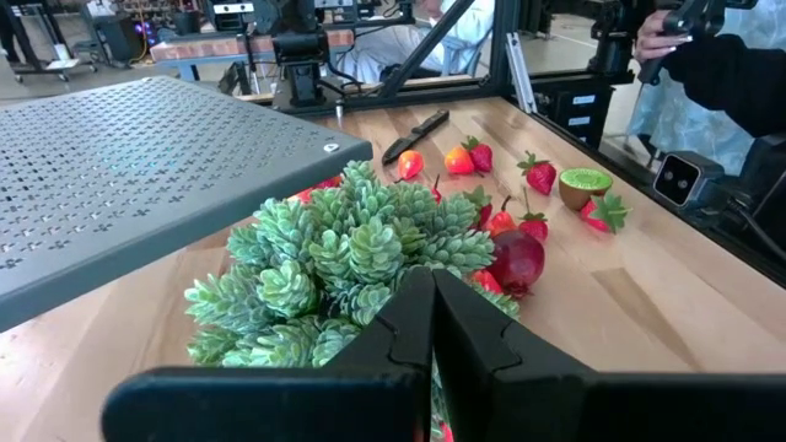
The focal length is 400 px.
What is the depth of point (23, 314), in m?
0.15
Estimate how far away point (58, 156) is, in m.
0.26
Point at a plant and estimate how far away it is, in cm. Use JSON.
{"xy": [326, 255], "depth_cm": 16.6}
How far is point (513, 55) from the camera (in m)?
0.77
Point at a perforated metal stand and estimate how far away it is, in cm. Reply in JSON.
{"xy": [143, 161], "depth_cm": 24.5}
